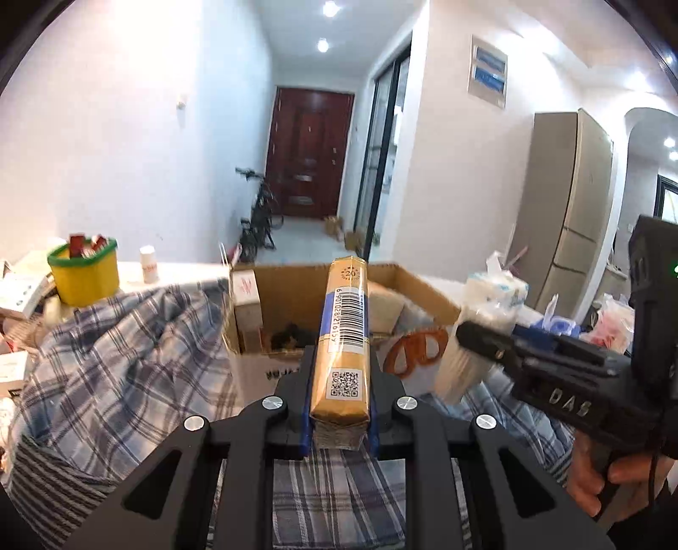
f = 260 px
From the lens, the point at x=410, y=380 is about 23.1 cm away.
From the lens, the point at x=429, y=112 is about 122.4 cm away.
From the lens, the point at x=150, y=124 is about 69.1 cm away.
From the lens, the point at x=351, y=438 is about 8.4 cm away.
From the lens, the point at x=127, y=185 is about 67.7 cm away.
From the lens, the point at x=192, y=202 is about 132.2 cm away.
